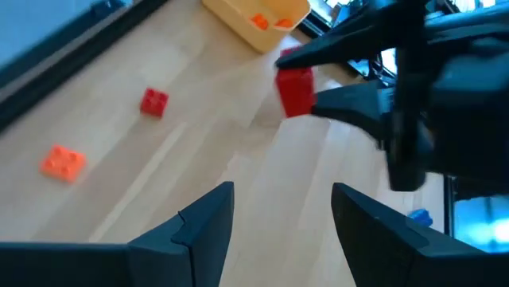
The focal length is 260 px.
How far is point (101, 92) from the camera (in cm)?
36.0
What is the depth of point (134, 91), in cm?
38.2
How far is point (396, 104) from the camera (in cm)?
18.0
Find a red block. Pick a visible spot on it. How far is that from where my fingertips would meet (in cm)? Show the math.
Where the fingertips would meet: pixel (280, 191), depth ~ 11.0 cm
Red block: pixel (153, 106), depth ~ 36.8 cm
Ahead = object depth - fingertip depth = 36.8 - 11.0 = 25.8 cm
Right of the fingertips ~ -15.9 cm
Down from the fingertips ~ -7.6 cm
Distance = sqrt(ahead**2 + right**2 + down**2) = sqrt(25.8**2 + (-15.9)**2 + (-7.6)**2) = 31.2 cm
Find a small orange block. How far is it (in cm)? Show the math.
Location: (62, 164)
Opposite edges: (57, 178), (68, 149)
Span in the image = sqrt((68 - 57)**2 + (178 - 149)**2) = 31 px
True span ~ 3.5 cm
Depth = focal length * true span / span in the image = 260 * 3.5 / 31 = 29.4 cm
